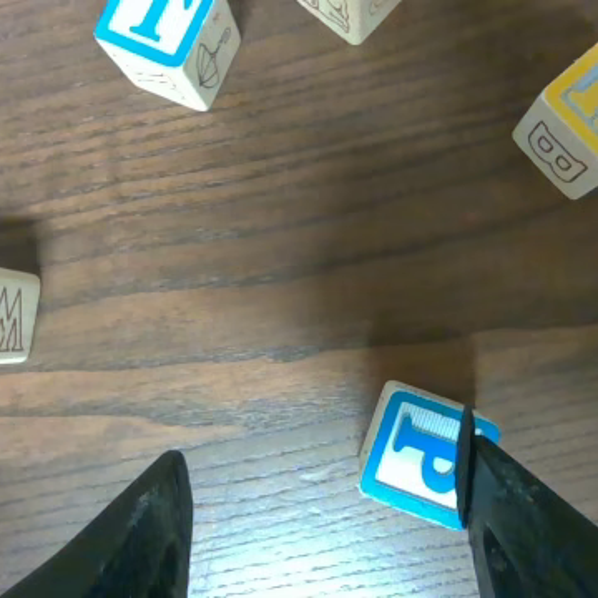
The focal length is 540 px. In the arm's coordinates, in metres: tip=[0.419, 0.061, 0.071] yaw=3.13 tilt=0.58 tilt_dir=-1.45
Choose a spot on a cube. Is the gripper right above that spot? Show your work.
Cube: at (412, 434)
Going straight down, the gripper lands at: (334, 440)
Offset right in the picture: about 0.022 m
Offset up in the picture: about 0.005 m
Picture right, in the arm's axes = (cos(yaw), sin(yaw)) = (cos(3.13), sin(3.13)) = (-1.000, 0.012)
Picture up, in the arm's axes = (-sin(yaw), cos(yaw)) = (-0.012, -1.000)
Move = offset right * picture right + offset up * picture up = 0.022 * (-1.000, 0.012) + 0.005 * (-0.012, -1.000) = (-0.022, -0.005) m
New position = tip + move = (0.419, 0.061) + (-0.022, -0.005) = (0.397, 0.056) m
Length of the move = sqrt((-0.022)^2 + (-0.005)^2) = 0.023 m
Lined up (within 0.02 m)? 0.023 >= 0.02, so no
